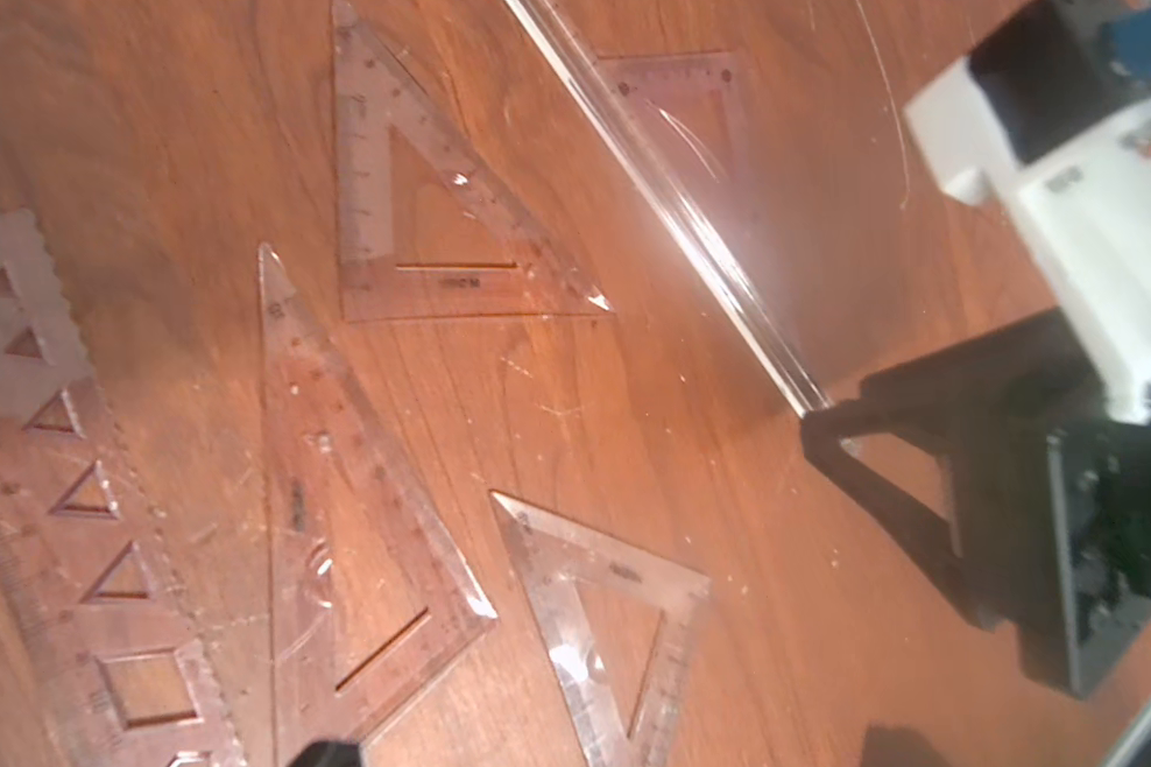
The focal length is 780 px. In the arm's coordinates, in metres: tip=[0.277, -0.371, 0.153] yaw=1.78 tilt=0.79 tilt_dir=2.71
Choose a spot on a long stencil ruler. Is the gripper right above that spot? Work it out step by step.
Long stencil ruler: at (53, 518)
Going straight down, the gripper lands at: (360, 570)
Error right in the picture ≈ -0.069 m
Error up in the picture ≈ 0.018 m
Picture right, in the arm's axes = (cos(yaw), sin(yaw)) = (cos(1.78), sin(1.78)) = (-0.208, 0.978)
Picture up, in the arm's axes = (-sin(yaw), cos(yaw)) = (-0.978, -0.208)
Move = error right · picture right + error up · picture up = -0.069 · (-0.208, 0.978) + 0.018 · (-0.978, -0.208) = (-0.003, -0.071) m
Target = tip + move = (0.277, -0.371) + (-0.003, -0.071) = (0.274, -0.442) m
Length of the move = √((-0.003)² + (-0.071)²) = 0.071 m
Lined up (within 0.02 m)? 0.071 ≥ 0.02, so no
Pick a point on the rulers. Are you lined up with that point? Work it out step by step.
Rulers: at (353, 518)
Going straight down, the gripper lands at: (360, 570)
Error right in the picture ≈ -0.002 m
Error up in the picture ≈ 0.013 m
Picture right, in the arm's axes = (cos(yaw), sin(yaw)) = (cos(1.78), sin(1.78)) = (-0.208, 0.978)
Picture up, in the arm's axes = (-sin(yaw), cos(yaw)) = (-0.978, -0.208)
Move = error right · picture right + error up · picture up = -0.002 · (-0.208, 0.978) + 0.013 · (-0.978, -0.208) = (-0.012, -0.005) m
Target = tip + move = (0.277, -0.371) + (-0.012, -0.005) = (0.265, -0.376) m
Length of the move = √((-0.012)² + (-0.005)²) = 0.013 m
Lined up (within 0.02 m)? 0.013 < 0.02, so yes
